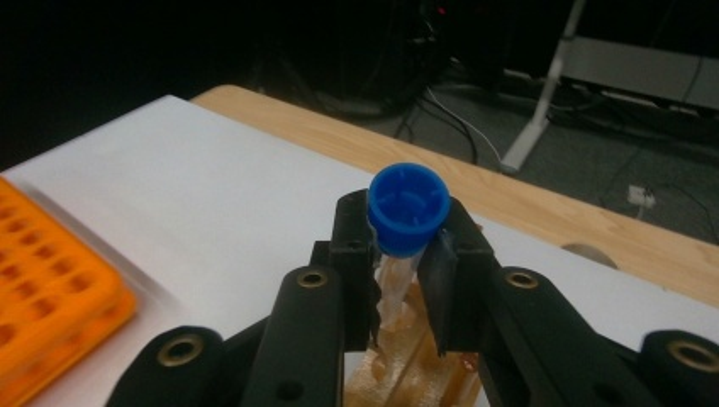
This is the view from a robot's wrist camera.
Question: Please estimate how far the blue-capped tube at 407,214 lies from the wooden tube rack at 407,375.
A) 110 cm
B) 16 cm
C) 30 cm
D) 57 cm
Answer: B)

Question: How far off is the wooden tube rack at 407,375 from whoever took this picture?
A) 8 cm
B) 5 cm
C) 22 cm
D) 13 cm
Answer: C)

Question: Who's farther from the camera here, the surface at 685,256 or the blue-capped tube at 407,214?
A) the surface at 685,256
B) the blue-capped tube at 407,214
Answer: A)

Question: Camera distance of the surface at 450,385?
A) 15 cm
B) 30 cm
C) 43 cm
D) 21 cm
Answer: D)

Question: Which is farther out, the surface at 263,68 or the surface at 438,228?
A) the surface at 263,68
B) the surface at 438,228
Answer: A)

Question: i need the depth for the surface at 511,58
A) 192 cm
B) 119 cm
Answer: A)

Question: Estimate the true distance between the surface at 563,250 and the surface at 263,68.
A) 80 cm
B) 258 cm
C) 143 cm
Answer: C)

